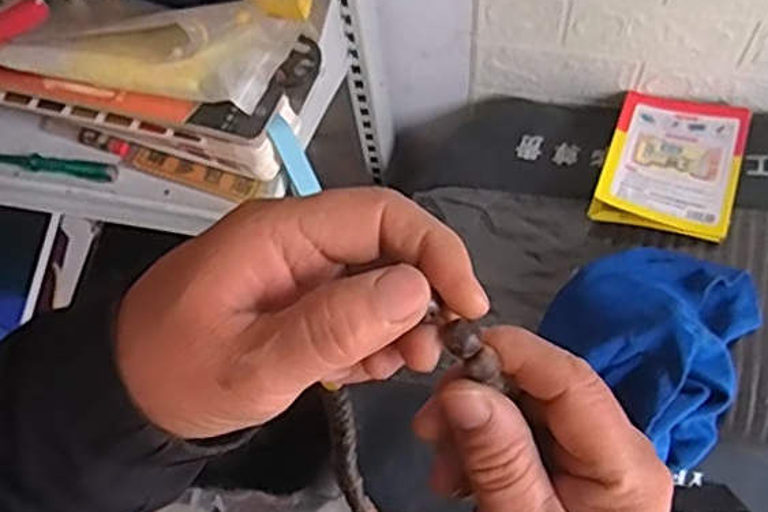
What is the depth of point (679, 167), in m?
0.865
